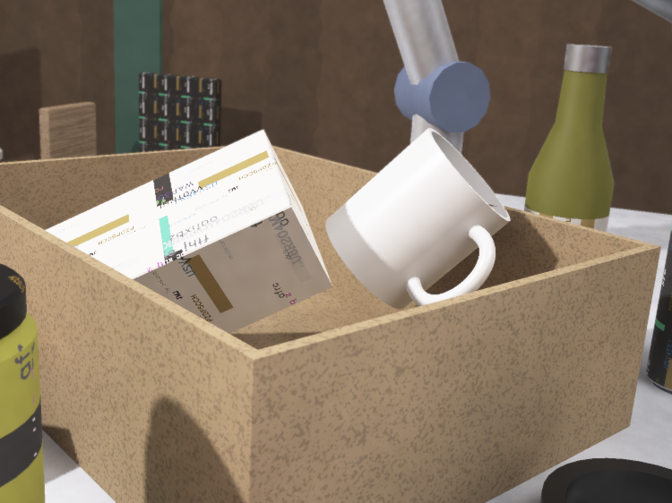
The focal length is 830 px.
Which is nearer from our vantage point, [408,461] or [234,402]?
[234,402]

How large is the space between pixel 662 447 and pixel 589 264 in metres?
0.140

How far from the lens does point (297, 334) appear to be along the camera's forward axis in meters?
0.641

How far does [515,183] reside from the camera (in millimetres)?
2731

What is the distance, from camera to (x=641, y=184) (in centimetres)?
264.8

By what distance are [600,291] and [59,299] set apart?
0.966ft

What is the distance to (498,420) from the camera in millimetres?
427

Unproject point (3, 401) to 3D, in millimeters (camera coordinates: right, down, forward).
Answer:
(-119, 54, 297)

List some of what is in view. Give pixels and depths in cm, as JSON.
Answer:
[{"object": "box", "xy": [211, 236], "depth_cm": 48.4}, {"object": "mug", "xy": [418, 225], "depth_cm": 52.9}]

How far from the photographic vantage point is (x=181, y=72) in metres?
2.878

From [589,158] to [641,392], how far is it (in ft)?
0.550

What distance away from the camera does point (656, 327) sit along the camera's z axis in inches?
23.18

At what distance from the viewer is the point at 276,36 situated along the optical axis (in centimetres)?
277.3

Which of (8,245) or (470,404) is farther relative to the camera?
(8,245)

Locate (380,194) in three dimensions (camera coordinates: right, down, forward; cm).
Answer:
(2.9, -3.7, 54.3)

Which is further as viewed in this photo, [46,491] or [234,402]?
[46,491]

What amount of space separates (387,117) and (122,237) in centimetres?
231.2

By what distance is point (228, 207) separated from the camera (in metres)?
0.499
